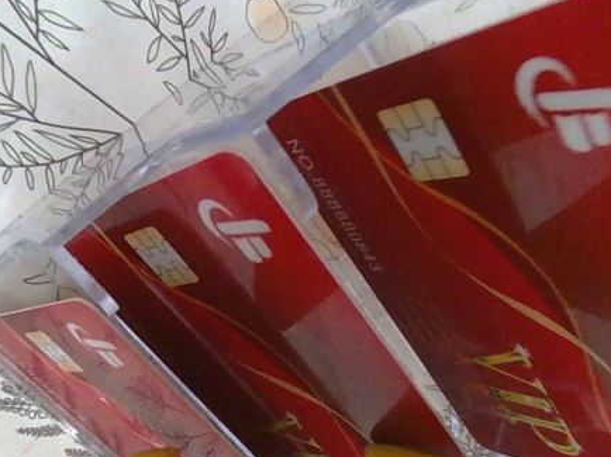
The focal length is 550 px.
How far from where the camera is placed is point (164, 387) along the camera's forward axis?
8.4 cm

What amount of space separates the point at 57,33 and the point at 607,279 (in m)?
0.108

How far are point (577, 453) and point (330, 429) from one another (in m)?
0.043

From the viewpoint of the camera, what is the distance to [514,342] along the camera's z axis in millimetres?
84

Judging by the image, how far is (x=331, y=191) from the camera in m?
0.086

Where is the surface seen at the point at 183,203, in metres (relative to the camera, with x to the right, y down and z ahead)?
(-0.015, -0.003, 0.068)

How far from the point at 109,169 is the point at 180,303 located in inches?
1.72

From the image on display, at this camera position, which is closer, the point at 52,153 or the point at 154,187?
the point at 154,187

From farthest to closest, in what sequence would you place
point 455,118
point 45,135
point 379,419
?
1. point 45,135
2. point 379,419
3. point 455,118

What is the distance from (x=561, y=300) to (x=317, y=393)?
3.8cm

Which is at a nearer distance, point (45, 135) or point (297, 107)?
point (297, 107)

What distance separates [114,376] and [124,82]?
0.212ft

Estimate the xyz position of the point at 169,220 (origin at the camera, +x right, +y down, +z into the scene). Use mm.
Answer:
(-18, -1, 72)

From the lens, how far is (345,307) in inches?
2.74

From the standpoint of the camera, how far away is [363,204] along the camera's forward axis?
0.273 ft

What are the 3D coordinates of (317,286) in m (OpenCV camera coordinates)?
(0.001, 0.007, 0.068)

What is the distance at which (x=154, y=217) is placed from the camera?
0.239 feet

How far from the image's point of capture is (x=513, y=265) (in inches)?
2.87

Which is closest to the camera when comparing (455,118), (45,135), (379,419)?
(455,118)

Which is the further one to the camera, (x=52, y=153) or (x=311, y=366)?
(x=52, y=153)

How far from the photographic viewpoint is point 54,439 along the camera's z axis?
12.2 cm

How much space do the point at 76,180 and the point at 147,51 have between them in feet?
0.105

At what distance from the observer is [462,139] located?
0.064 m
